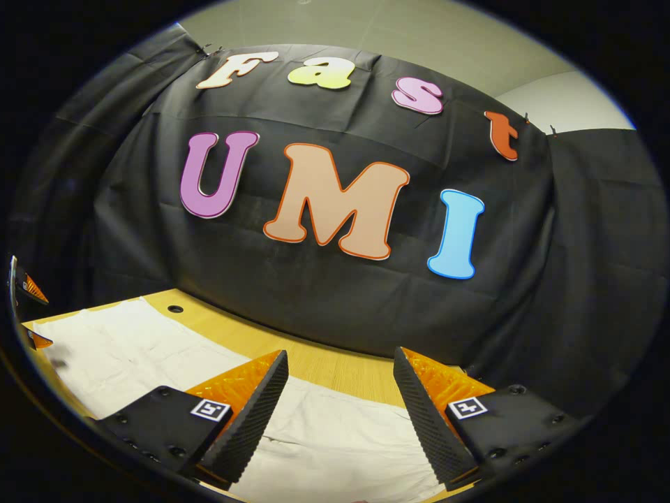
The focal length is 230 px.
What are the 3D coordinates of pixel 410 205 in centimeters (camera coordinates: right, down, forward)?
(19.9, -14.1, 55.9)

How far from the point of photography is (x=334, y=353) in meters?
0.58

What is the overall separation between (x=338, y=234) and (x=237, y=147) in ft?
1.31

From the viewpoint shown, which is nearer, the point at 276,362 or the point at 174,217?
the point at 276,362

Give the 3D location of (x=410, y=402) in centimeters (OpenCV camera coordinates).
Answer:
(4.1, 9.4, 9.1)

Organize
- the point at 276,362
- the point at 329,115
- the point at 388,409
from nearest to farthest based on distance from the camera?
1. the point at 276,362
2. the point at 388,409
3. the point at 329,115

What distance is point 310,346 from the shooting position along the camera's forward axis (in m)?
0.58

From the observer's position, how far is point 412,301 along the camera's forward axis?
0.57 metres

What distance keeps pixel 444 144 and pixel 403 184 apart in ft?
0.80

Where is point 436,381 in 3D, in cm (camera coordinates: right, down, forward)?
(5.4, 7.9, 9.1)

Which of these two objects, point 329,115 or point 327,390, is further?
point 329,115

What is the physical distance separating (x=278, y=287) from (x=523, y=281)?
0.83m

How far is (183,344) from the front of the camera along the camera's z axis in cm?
37.3

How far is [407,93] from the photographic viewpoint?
57.7cm

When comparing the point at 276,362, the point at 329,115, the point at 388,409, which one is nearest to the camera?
the point at 276,362

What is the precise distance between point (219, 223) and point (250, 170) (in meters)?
0.19

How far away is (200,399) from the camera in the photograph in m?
0.06

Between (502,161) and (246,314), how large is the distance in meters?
1.06

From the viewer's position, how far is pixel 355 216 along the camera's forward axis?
21.59 inches

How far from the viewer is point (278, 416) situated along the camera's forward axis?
0.26 m

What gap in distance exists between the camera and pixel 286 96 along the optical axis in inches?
20.53

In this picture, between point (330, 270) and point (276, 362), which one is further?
point (330, 270)

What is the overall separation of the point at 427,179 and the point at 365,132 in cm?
22.8
